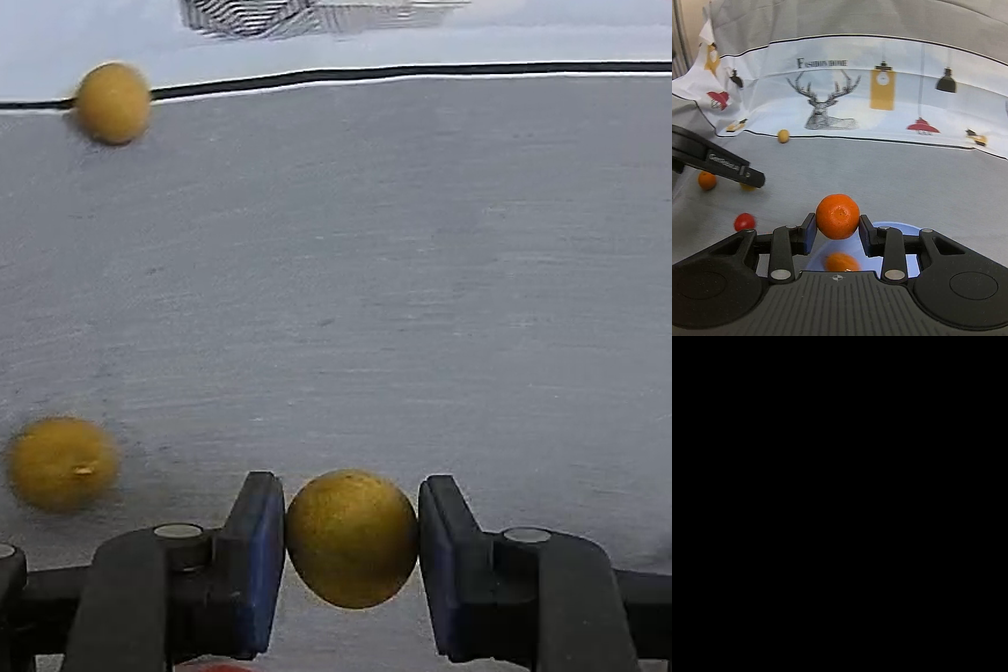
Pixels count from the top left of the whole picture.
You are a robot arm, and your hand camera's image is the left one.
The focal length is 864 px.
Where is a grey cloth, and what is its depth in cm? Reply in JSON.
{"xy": [496, 267], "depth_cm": 29.9}
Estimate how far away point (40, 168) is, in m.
0.287
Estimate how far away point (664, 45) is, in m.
0.375
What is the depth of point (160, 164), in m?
0.297
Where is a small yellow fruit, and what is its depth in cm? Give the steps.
Location: (351, 536)
Edges: (351, 469), (351, 609)
Span in pixels = 609 − 469 = 140 px
Actual span ≈ 2.4 cm
Depth = focal length × actual span ÷ span in pixels = 864 × 2.4 ÷ 140 = 14.8 cm
